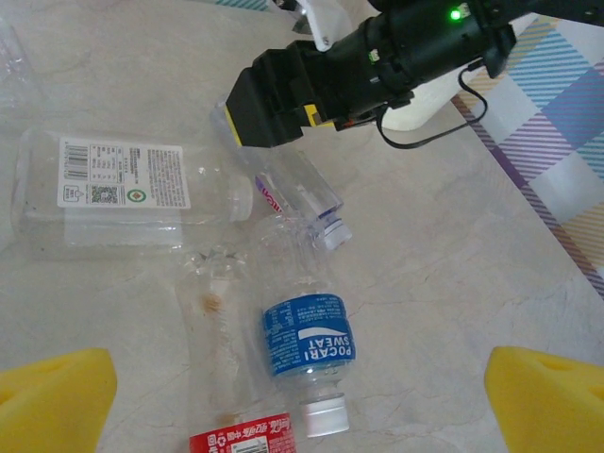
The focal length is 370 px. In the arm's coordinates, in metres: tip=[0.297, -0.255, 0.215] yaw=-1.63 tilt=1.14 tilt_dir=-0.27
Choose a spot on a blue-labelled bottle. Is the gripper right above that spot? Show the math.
Blue-labelled bottle: at (307, 327)
Going straight down, the gripper lands at: (184, 439)
Gap right in the image: about 0.066 m
Gap up in the image: about 0.067 m
Image right, in the arm's axes = (cos(yaw), sin(yaw)) = (cos(-1.63), sin(-1.63)) = (-0.059, -0.998)
Image up, in the arm's axes = (-sin(yaw), cos(yaw)) = (0.998, -0.059)
Move = gap right * image right + gap up * image up = 0.066 * (-0.059, -0.998) + 0.067 * (0.998, -0.059) = (0.063, -0.070) m
New position = tip + move = (0.297, -0.255) + (0.063, -0.070) = (0.360, -0.325) m
Length of the move = sqrt(0.063^2 + (-0.070)^2) = 0.094 m
Lined up (within 0.02 m)? 0.094 >= 0.02, so no
